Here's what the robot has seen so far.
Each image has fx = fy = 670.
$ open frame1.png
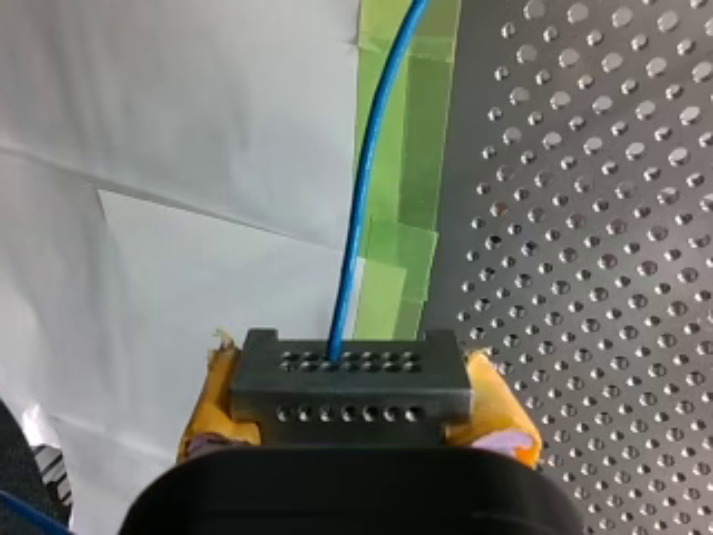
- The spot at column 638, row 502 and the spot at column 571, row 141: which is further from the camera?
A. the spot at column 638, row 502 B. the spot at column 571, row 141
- A. the spot at column 638, row 502
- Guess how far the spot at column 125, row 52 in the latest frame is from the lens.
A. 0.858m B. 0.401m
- B. 0.401m
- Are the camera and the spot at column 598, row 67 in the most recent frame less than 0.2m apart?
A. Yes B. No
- B. No
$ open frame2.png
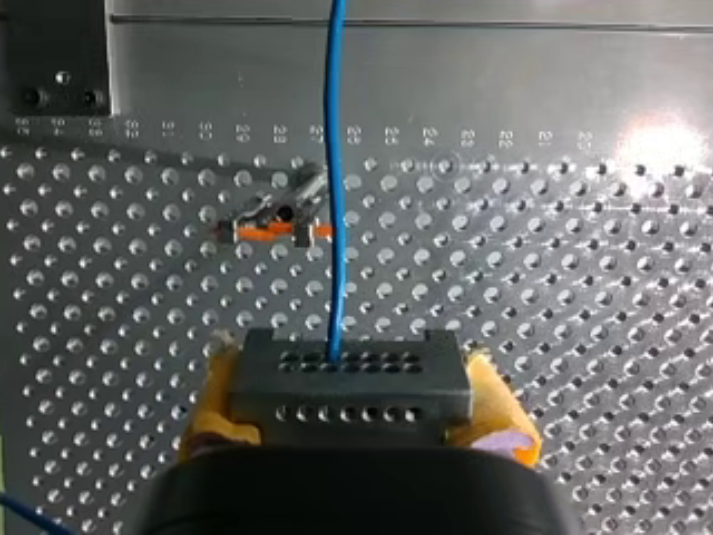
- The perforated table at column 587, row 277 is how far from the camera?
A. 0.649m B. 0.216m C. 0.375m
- C. 0.375m
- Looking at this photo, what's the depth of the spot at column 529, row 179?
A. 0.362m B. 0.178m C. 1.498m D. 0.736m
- A. 0.362m
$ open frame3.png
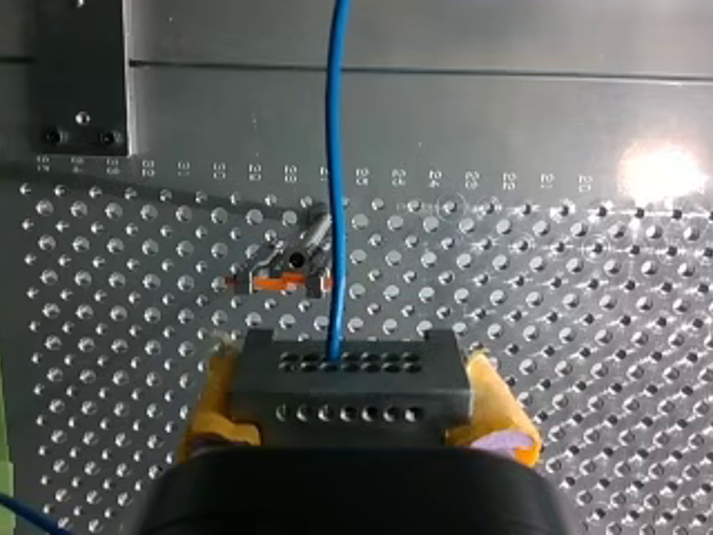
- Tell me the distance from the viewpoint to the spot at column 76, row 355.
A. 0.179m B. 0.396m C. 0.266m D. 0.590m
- B. 0.396m
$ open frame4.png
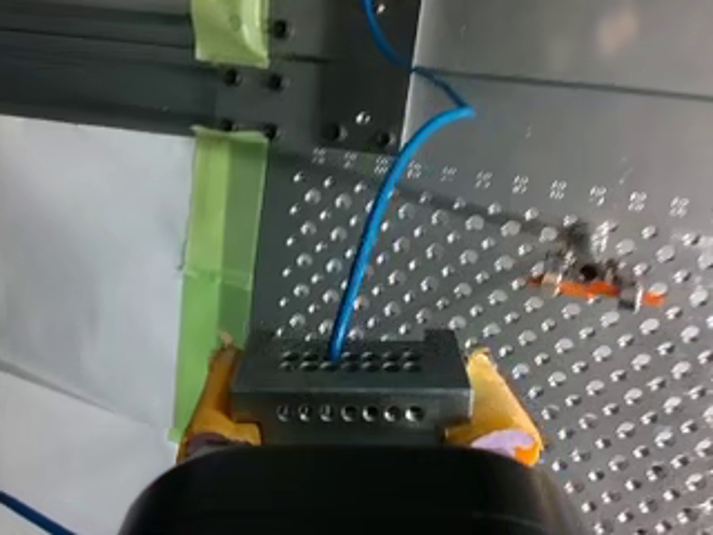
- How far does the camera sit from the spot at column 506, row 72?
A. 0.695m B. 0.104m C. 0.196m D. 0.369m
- D. 0.369m
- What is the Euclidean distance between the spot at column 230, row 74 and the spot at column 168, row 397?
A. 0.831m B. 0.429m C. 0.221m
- C. 0.221m
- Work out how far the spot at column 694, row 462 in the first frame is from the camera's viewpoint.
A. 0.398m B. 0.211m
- A. 0.398m
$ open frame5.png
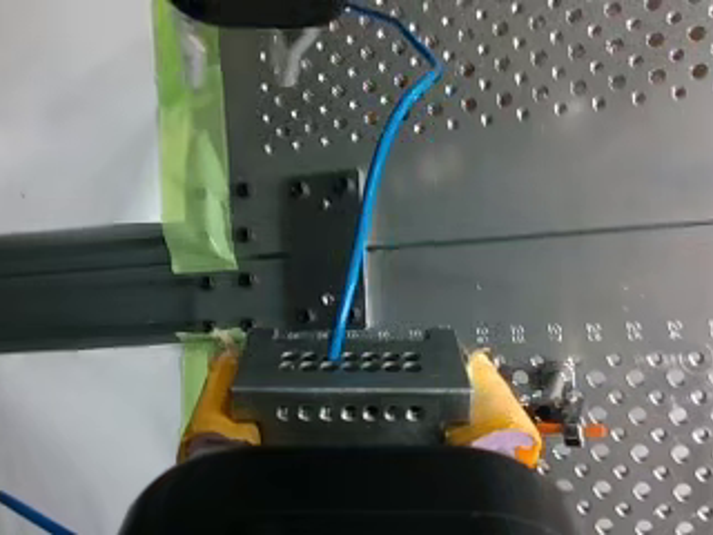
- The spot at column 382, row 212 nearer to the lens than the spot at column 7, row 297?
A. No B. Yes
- B. Yes
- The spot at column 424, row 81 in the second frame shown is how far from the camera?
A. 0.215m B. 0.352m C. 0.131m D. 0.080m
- B. 0.352m
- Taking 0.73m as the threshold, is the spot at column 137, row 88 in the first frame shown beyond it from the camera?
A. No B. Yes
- A. No
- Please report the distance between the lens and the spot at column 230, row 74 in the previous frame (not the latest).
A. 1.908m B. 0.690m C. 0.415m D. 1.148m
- C. 0.415m
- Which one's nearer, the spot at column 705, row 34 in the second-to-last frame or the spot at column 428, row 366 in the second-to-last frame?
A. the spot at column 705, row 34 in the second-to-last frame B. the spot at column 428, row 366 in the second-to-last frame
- B. the spot at column 428, row 366 in the second-to-last frame
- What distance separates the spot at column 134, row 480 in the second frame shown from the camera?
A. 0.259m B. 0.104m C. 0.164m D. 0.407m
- D. 0.407m
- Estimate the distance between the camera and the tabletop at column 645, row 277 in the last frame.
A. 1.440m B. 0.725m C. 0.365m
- C. 0.365m
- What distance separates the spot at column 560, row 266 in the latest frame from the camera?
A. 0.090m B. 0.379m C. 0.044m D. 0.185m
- B. 0.379m
